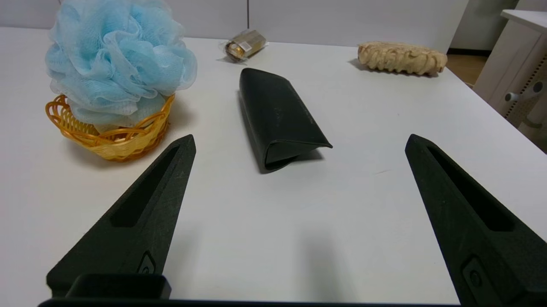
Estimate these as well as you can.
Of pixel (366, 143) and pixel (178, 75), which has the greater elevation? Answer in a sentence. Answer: Pixel (178, 75) is higher.
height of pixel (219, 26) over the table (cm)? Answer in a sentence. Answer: Its height is 2.8 cm.
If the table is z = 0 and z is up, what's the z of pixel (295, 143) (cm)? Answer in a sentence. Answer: It's 3.5 cm up.
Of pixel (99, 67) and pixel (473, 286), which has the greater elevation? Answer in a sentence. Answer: Pixel (473, 286) is higher.
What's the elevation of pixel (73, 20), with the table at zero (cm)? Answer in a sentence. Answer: Its height is 12.8 cm.
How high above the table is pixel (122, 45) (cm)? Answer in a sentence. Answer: Its height is 11.1 cm.
